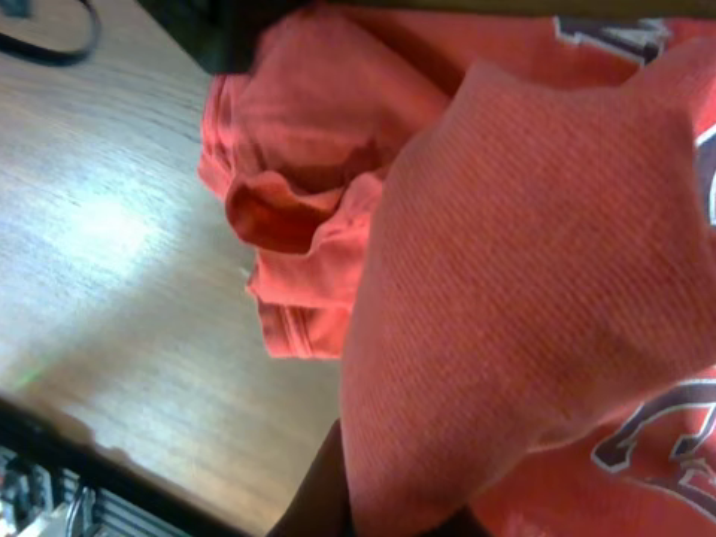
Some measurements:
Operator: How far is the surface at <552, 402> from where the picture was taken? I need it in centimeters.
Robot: 6.9 cm
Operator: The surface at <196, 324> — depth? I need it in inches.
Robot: 13.2 in
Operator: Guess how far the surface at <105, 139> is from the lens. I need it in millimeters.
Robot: 299 mm
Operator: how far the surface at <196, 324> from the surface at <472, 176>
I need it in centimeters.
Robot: 29.9 cm
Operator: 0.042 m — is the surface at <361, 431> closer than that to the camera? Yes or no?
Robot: no
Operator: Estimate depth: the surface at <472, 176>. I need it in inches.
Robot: 2.8 in
